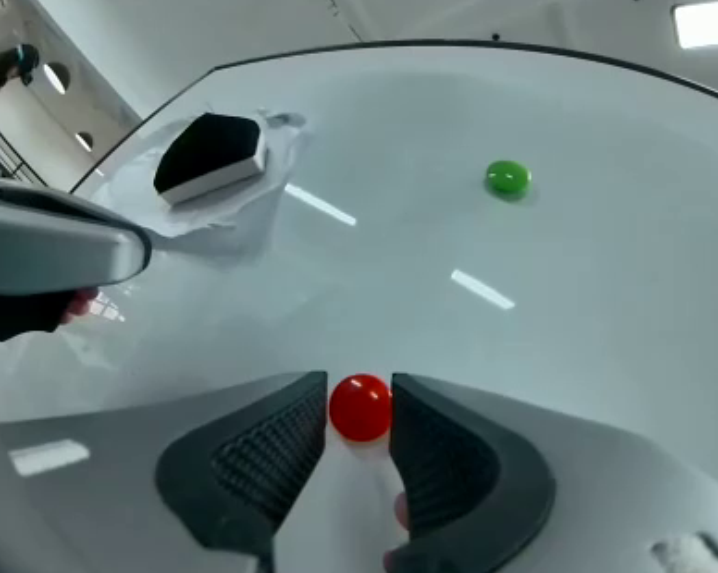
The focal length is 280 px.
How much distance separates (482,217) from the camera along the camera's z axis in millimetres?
162

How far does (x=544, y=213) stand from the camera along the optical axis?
0.498 ft

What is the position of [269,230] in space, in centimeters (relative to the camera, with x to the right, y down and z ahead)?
(-6.7, -4.1, 19.8)

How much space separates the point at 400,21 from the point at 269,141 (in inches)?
97.55

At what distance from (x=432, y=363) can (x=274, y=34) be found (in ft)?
7.880

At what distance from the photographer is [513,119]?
0.645 feet

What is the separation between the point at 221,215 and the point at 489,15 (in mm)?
2449

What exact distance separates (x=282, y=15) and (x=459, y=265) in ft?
7.502

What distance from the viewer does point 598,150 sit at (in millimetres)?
162

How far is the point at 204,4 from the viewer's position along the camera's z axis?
50.20 inches

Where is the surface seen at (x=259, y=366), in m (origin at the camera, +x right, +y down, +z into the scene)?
(-0.055, 0.046, 0.151)

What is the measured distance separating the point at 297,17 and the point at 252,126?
2.050 m

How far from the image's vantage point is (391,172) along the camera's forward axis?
197 mm

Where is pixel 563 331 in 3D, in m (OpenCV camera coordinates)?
(0.101, 0.026, 0.122)

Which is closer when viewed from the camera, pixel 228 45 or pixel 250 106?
pixel 250 106

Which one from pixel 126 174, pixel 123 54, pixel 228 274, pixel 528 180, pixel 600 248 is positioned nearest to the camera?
pixel 600 248

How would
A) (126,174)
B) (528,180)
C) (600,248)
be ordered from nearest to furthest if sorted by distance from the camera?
(600,248) < (528,180) < (126,174)

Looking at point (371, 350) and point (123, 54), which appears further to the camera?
point (123, 54)

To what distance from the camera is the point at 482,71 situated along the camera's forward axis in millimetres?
247

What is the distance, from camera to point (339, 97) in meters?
0.278

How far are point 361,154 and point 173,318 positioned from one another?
7.67 inches

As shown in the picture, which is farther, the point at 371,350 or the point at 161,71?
the point at 161,71

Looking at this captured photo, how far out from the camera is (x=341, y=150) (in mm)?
224
